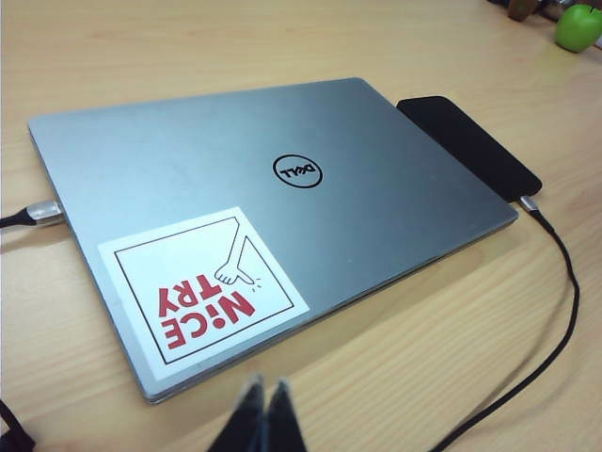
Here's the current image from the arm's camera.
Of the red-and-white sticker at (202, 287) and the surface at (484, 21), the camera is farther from the surface at (484, 21).
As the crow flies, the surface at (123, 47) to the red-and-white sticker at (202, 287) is 32.2 cm.
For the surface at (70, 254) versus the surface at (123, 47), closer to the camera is the surface at (70, 254).
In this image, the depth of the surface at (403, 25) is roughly 68.8 cm.
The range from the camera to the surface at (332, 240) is 29.2 cm.
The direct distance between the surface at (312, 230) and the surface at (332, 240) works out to 1.5 cm.
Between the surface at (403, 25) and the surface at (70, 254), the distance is 62.1 cm.
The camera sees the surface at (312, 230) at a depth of 29.5 cm.
